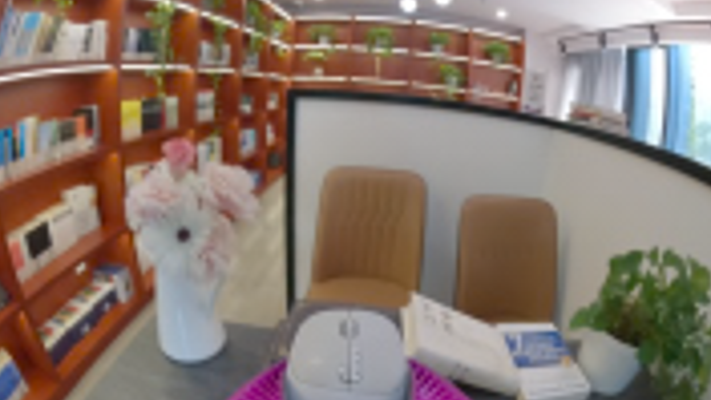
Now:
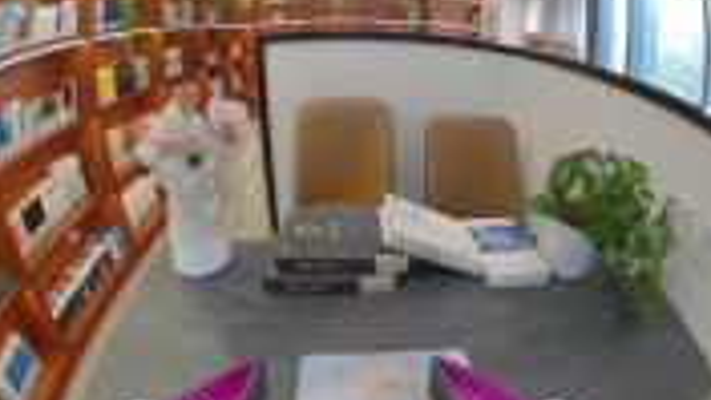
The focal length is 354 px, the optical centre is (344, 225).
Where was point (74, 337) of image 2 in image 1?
[66, 371]
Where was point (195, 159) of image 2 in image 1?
[185, 233]
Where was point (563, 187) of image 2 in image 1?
[620, 297]
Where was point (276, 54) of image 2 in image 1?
[309, 111]
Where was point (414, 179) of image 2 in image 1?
[443, 259]
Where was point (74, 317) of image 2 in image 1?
[69, 350]
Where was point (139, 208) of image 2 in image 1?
hidden
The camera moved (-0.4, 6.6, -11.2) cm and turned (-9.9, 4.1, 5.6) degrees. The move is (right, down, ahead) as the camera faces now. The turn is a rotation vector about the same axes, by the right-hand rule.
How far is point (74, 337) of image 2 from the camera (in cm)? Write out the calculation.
Same point in image 1: (66, 371)
Lens distortion: too large to triangulate
Depth ≈ 126.2 cm
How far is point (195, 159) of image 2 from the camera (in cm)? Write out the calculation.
Same point in image 1: (185, 233)
Lens distortion: too large to triangulate
Depth ≈ 54.1 cm
